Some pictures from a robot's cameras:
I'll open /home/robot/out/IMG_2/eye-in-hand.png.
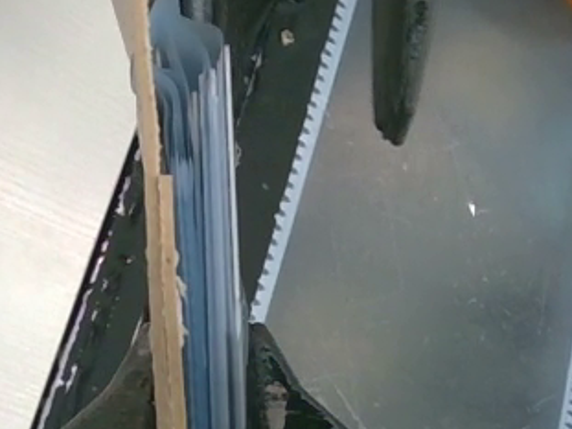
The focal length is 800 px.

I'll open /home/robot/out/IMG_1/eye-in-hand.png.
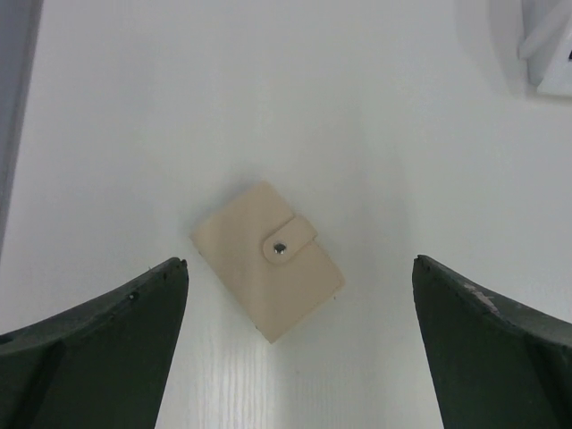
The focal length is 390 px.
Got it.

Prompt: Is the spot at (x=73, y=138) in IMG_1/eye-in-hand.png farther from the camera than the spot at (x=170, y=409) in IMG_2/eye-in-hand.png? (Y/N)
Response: Y

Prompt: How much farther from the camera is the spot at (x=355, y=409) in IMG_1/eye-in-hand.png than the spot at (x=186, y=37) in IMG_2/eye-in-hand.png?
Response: 185 mm

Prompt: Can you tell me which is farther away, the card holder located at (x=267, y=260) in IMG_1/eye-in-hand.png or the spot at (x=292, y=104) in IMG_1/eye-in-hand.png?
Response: the spot at (x=292, y=104) in IMG_1/eye-in-hand.png

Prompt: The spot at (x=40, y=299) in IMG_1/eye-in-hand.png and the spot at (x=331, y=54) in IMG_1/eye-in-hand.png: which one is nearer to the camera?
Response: the spot at (x=40, y=299) in IMG_1/eye-in-hand.png

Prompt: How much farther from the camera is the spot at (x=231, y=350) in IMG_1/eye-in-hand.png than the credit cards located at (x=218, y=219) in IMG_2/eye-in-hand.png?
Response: 198 mm

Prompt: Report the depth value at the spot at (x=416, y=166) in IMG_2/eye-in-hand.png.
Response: 644 mm

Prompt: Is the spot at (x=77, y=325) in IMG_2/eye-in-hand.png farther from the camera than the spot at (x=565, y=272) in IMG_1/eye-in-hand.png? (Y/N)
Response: Y

